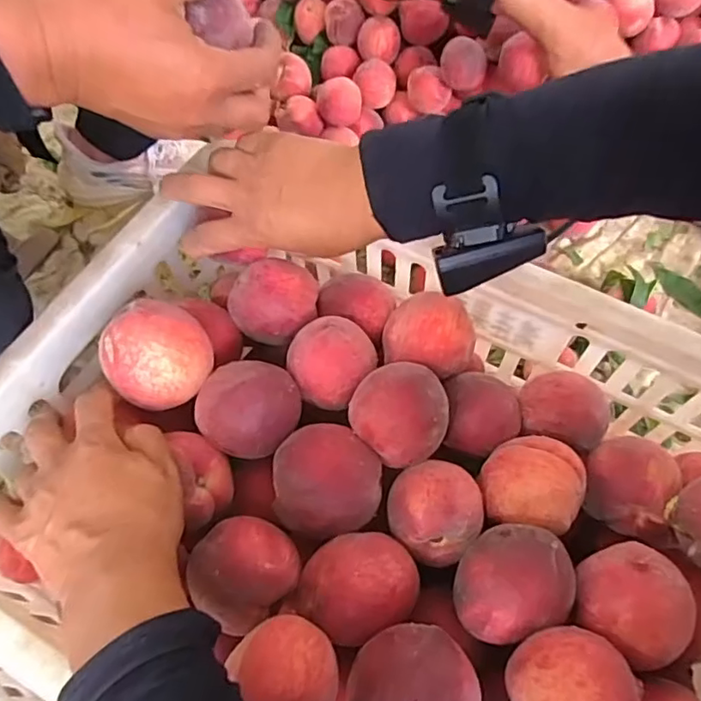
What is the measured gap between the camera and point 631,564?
1.008 feet

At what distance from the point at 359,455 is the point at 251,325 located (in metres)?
0.14

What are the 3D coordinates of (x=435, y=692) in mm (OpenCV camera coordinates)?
(43, 175, 272)

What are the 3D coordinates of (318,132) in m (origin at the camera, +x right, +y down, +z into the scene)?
(-0.043, -0.312, 0.823)

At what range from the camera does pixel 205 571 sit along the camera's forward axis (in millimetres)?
323

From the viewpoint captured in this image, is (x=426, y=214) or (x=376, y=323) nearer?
(x=426, y=214)

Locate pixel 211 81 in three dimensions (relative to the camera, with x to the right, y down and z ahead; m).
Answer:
(-0.078, -0.151, 0.330)

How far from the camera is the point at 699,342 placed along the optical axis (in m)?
0.34

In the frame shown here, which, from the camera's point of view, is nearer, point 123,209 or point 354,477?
point 354,477

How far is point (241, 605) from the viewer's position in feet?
1.03

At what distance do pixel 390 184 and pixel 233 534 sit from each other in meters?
0.23

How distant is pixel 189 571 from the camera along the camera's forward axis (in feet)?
1.09

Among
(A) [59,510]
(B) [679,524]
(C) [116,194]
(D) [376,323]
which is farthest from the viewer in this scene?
(C) [116,194]

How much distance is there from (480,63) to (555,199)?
555 mm

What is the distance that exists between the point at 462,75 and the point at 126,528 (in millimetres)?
725

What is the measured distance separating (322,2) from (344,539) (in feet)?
2.73

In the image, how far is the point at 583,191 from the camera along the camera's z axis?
0.29 meters

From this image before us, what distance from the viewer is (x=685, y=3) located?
0.74 m

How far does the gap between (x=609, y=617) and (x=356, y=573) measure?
5.74 inches

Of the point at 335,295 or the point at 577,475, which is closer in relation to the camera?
the point at 577,475

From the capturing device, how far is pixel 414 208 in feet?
1.04

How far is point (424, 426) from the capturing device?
13.94 inches

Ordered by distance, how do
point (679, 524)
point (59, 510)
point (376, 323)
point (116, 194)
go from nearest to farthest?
point (59, 510)
point (679, 524)
point (376, 323)
point (116, 194)
